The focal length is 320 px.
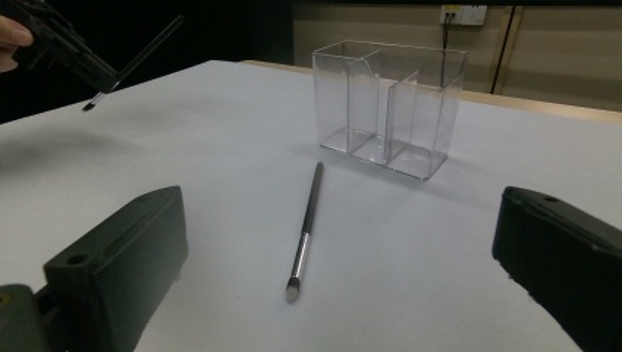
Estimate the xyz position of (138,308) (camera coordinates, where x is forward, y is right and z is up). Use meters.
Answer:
(0.066, -0.036, -0.028)

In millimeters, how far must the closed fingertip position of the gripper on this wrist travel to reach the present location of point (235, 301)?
124

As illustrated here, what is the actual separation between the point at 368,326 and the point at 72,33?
421mm

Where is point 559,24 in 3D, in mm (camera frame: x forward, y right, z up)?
(1152, 907, 549)

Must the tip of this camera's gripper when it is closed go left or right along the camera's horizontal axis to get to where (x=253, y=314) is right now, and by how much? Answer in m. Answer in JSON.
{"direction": "left", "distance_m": 0.043}

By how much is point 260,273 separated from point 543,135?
13.12 inches

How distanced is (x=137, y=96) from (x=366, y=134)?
432 millimetres

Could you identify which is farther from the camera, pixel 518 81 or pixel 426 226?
pixel 518 81

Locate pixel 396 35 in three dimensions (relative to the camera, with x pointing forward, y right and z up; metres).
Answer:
(1.477, 0.401, 0.647)

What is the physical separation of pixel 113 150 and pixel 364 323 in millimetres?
348

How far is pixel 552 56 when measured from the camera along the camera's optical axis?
47.59 inches

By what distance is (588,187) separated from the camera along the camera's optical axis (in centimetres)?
26.6

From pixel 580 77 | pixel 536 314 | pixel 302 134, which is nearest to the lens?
pixel 536 314

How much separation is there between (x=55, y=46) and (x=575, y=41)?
151.8 centimetres

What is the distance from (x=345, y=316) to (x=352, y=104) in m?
0.186

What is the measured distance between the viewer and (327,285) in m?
0.202

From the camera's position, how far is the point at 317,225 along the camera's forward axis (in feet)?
0.815

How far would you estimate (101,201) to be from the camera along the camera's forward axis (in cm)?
29.1

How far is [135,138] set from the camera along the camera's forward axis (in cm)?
39.8

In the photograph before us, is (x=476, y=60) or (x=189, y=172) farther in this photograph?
(x=476, y=60)

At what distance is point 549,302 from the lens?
7.5cm

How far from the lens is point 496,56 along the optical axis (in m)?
1.312

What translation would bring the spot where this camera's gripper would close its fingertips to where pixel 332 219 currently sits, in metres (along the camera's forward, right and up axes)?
(0.141, 0.008, -0.029)

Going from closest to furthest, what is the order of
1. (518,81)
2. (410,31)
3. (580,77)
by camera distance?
(580,77)
(518,81)
(410,31)

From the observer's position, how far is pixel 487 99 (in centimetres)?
48.8

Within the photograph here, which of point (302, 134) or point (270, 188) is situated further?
point (302, 134)

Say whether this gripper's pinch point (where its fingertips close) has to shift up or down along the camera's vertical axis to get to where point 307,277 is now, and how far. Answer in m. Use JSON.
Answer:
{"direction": "down", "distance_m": 0.061}
